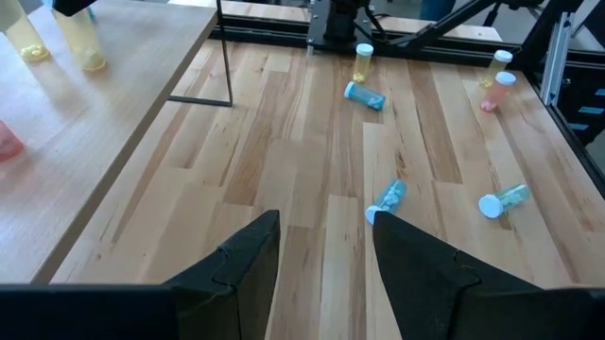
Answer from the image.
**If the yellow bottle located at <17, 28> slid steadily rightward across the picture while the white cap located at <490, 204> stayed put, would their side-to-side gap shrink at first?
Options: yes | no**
yes

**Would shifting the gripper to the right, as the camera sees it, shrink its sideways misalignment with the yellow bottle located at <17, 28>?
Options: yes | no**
no

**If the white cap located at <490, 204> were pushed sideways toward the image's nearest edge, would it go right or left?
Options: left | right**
right

